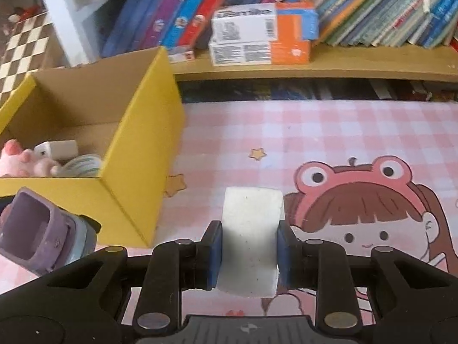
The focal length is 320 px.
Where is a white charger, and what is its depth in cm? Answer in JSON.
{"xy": [56, 149], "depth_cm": 37.2}
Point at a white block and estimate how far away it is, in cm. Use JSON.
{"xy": [252, 239], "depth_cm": 13.6}
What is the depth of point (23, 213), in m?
0.126
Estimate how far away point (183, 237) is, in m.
0.321
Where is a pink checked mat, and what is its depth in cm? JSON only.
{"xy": [385, 141], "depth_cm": 38.1}
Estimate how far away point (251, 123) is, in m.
0.432
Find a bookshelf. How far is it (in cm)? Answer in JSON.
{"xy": [342, 63], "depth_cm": 44.3}
